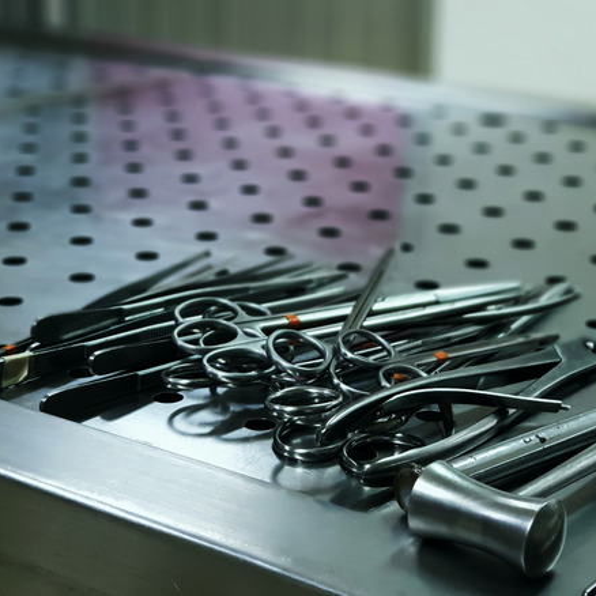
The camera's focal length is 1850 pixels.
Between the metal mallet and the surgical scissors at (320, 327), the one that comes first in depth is the metal mallet.
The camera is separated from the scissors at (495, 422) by 0.91 m.
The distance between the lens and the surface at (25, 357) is 0.97 m.
